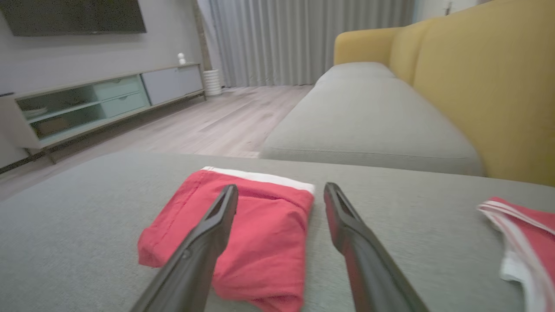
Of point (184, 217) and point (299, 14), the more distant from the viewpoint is point (299, 14).
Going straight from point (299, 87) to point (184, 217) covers 11.1 feet.
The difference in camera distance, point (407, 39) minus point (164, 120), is -2.7 feet.
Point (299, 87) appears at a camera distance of 10.8 feet.
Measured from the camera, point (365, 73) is 4.8 feet away.
